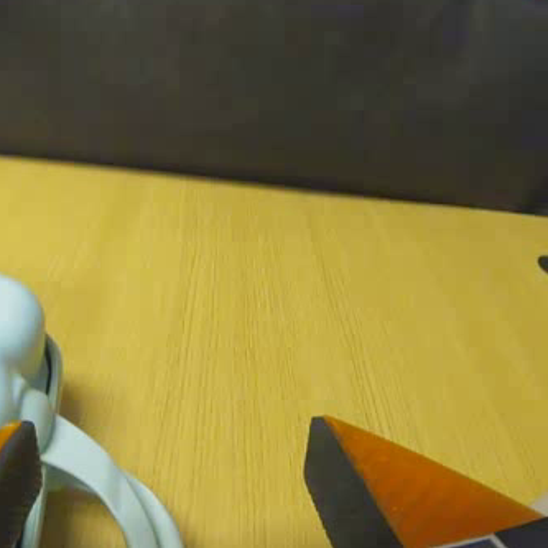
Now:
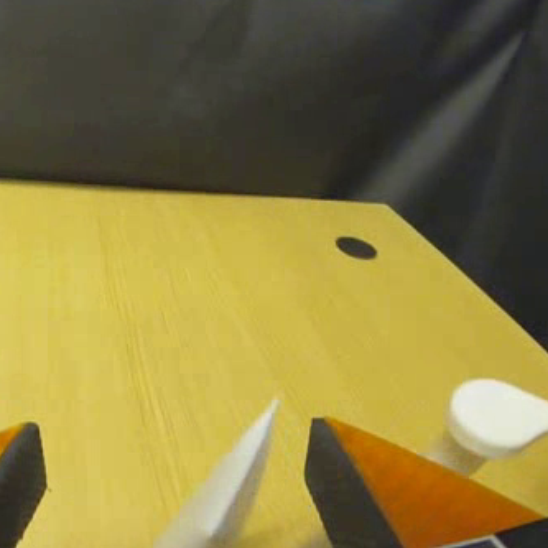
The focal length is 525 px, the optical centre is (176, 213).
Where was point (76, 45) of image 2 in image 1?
[294, 43]
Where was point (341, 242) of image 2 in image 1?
[542, 261]
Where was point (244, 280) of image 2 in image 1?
[456, 298]
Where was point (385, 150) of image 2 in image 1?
out of view
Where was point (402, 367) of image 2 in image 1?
out of view
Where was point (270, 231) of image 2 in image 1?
[476, 246]
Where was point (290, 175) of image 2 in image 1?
[492, 187]
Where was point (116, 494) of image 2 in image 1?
hidden
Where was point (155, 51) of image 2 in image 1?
[373, 54]
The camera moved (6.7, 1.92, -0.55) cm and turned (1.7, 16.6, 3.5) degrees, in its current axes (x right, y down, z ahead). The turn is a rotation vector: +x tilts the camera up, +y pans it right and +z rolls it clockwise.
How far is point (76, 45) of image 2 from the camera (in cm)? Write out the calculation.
In image 1: (294, 43)
Lens distortion: too large to triangulate
Depth by eye ≈ 54.1 cm
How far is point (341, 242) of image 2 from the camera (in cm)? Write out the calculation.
In image 1: (542, 261)
Lens distortion: too large to triangulate
Depth by eye ≈ 61.0 cm
